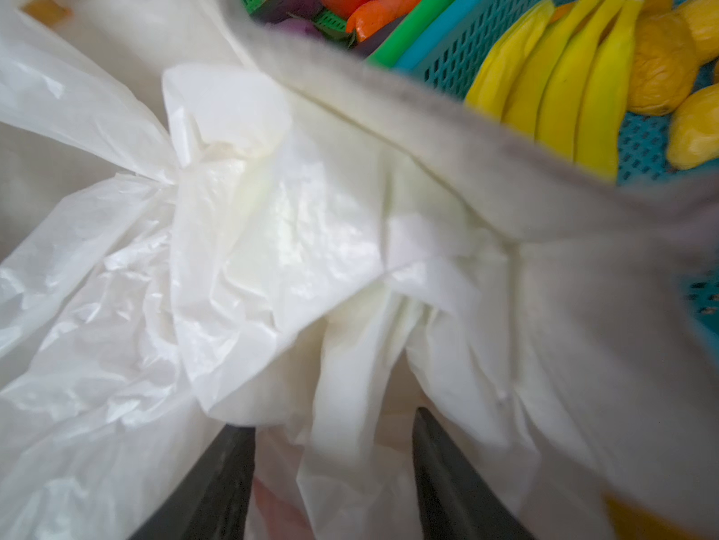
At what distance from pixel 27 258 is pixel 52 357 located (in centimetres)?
3.4

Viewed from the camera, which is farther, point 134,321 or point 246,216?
point 134,321

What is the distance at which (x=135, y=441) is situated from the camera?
0.258 feet

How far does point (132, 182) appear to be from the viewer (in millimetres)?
100

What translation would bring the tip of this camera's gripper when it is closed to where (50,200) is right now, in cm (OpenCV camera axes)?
(-10.8, -7.2, 0.8)

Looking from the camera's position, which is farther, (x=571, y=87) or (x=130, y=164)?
(x=571, y=87)

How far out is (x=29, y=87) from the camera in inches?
2.90

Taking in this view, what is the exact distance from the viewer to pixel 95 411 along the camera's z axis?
80 mm

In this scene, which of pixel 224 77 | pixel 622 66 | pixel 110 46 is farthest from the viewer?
pixel 622 66

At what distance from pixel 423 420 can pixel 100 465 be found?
3.43 inches

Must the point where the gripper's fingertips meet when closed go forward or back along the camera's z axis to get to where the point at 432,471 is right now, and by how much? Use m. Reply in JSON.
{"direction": "back", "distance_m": 0.017}

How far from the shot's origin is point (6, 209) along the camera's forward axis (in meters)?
0.097

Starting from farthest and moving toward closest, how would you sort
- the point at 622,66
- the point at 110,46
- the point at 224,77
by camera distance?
1. the point at 622,66
2. the point at 110,46
3. the point at 224,77

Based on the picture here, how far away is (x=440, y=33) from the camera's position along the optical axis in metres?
0.207

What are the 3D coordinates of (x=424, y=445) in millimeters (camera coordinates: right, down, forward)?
(17, 43, 83)

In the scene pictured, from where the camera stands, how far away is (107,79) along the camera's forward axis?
80 millimetres

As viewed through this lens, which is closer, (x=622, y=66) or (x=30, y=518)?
(x=30, y=518)

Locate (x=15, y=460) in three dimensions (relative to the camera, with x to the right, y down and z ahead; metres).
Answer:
(-0.093, 0.048, 0.075)

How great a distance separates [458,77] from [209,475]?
0.963 ft

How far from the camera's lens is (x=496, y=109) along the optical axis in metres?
0.237

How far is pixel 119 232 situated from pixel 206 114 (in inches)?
2.18

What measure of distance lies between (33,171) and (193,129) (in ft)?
0.260

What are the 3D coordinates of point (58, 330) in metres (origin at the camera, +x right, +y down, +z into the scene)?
(-0.092, 0.018, 0.085)

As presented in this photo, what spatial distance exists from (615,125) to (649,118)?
75 mm

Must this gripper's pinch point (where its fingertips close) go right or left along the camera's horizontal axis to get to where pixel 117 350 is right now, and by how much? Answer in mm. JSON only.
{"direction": "left", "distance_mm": 63}

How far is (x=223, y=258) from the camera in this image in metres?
0.063

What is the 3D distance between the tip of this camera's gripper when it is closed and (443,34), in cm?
23.8
